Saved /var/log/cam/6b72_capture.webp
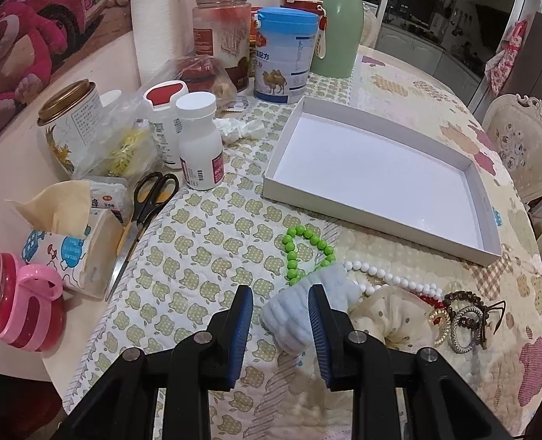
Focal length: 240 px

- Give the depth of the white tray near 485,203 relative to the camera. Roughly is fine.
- About 27 centimeters.
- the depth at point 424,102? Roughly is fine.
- About 50 centimeters.
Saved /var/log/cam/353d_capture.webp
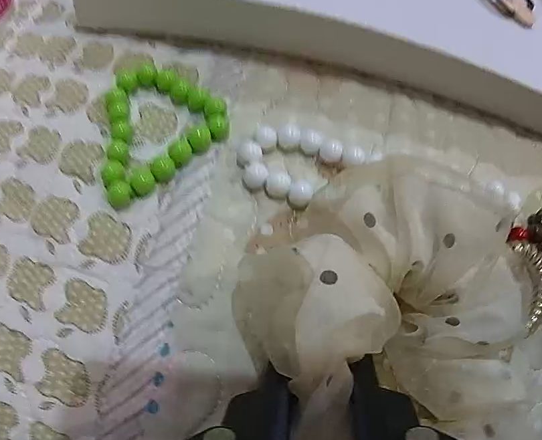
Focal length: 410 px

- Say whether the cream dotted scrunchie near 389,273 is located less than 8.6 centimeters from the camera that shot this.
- No.
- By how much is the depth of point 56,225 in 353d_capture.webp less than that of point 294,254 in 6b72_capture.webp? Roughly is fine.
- 9 centimeters.
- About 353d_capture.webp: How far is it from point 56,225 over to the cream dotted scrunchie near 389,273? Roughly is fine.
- About 12 centimeters.
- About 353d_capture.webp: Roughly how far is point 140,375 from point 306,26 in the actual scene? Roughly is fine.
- About 15 centimeters.
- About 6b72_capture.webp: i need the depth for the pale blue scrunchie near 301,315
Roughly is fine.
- About 17 centimeters.
